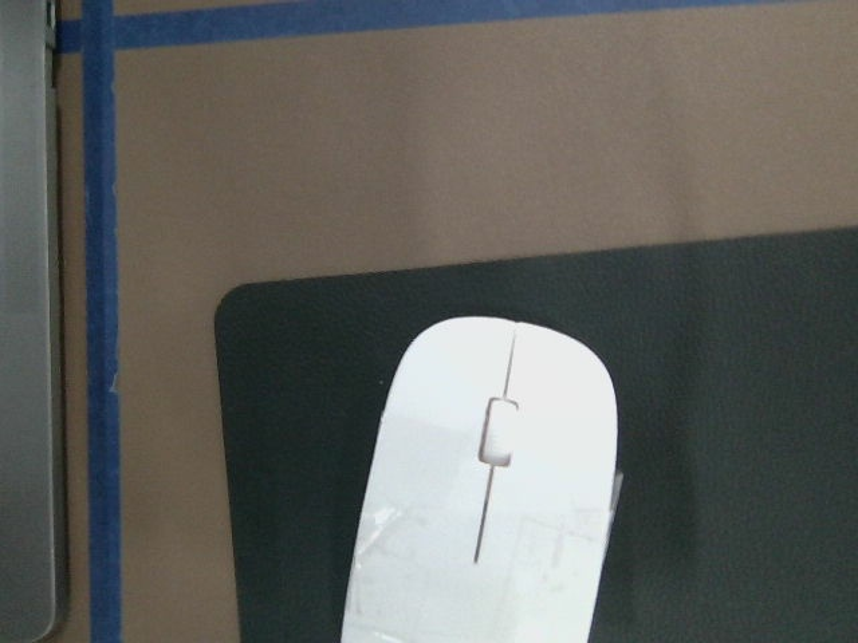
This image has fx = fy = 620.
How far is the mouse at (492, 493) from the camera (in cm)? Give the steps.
True span ≈ 5.7 cm
Edges: (371, 471), (612, 515)
Apparent span = √((612 - 371)² + (515 - 471)²) = 245 px
Distance = focal length × true span / apparent span = 620 × 5.7 / 245 = 14.4 cm
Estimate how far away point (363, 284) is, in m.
0.17
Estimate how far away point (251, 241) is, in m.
0.18
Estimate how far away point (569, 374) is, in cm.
15.0
